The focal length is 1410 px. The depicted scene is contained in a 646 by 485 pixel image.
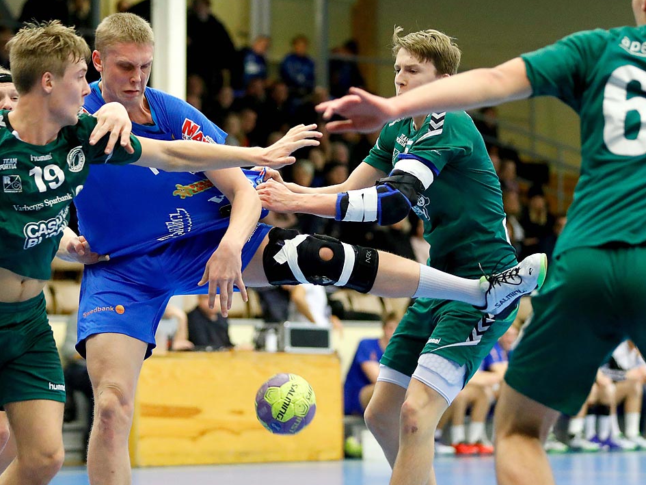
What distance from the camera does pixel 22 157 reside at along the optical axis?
498cm

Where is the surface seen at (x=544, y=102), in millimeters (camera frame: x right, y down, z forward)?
(4310, -2721, 27547)

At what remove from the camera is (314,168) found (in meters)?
18.4

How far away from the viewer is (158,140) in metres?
5.49

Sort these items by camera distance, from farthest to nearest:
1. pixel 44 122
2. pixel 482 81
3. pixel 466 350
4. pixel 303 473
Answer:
pixel 303 473, pixel 466 350, pixel 44 122, pixel 482 81

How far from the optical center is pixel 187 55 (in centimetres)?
1966

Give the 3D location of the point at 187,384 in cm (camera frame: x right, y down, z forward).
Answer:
(-129, 135, 1337)

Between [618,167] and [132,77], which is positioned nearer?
[618,167]

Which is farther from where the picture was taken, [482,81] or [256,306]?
[256,306]

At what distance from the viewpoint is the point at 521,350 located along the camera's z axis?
405cm

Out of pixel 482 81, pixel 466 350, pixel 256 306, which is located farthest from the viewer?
pixel 256 306

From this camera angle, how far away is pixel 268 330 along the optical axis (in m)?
14.4

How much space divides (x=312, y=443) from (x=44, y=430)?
9542 millimetres

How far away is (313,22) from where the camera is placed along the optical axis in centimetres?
2687

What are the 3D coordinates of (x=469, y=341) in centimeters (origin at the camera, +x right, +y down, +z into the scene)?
(61, 41, 593)

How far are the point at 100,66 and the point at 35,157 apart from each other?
36.5 inches

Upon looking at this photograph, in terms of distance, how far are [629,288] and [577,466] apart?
10362 millimetres

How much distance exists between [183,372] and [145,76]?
304 inches

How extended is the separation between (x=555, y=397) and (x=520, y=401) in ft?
0.37

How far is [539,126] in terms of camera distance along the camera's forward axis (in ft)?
90.8

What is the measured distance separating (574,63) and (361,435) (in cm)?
1155

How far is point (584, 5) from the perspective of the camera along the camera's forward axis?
1078 inches

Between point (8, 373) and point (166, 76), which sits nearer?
point (8, 373)
